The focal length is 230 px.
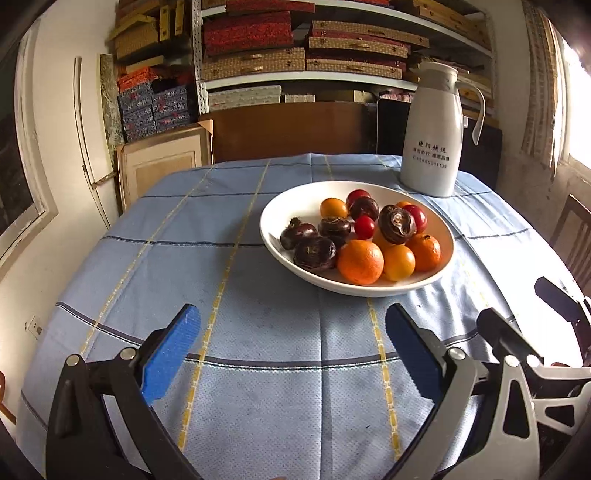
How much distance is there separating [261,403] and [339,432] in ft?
0.211

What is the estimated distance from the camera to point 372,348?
6.97 inches

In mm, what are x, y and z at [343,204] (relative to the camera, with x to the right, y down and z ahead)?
(71, -53, 304)

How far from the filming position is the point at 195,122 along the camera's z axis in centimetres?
108.7

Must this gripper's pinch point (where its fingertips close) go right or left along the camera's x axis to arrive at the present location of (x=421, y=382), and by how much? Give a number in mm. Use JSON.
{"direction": "right", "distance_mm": 51}

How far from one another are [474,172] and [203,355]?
5.298 ft

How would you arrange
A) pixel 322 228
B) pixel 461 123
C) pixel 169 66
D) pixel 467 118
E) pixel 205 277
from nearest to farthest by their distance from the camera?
pixel 205 277, pixel 322 228, pixel 461 123, pixel 467 118, pixel 169 66

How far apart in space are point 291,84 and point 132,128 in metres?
1.036

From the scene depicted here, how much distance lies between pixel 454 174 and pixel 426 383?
19.42 inches

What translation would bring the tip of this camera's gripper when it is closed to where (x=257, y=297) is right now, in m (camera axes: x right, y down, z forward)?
(-0.036, 0.022, 0.102)

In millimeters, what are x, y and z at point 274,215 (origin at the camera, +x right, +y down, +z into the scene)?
(-24, -38, 310)

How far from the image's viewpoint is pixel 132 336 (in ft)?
0.601

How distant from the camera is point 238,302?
0.743 ft

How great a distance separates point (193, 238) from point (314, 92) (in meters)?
1.145

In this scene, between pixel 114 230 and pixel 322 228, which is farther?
pixel 114 230

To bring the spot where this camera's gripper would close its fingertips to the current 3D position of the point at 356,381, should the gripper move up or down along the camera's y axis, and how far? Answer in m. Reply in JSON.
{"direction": "down", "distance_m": 0.078}

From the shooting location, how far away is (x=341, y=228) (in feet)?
0.888

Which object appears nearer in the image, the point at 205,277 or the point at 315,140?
the point at 205,277

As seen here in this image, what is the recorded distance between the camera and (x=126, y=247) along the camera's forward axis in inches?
11.98

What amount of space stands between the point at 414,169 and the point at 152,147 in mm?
1269

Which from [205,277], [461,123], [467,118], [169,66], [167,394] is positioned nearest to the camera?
[167,394]

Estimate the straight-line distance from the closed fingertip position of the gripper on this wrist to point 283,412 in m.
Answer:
0.093

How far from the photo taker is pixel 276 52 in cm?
83.7

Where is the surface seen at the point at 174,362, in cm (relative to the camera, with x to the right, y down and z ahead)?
(-5.0, 5.1, 7.8)

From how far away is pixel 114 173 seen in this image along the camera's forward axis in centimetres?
105.6

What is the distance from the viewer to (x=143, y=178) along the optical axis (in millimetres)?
1083

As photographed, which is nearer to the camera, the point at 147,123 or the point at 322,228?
the point at 322,228
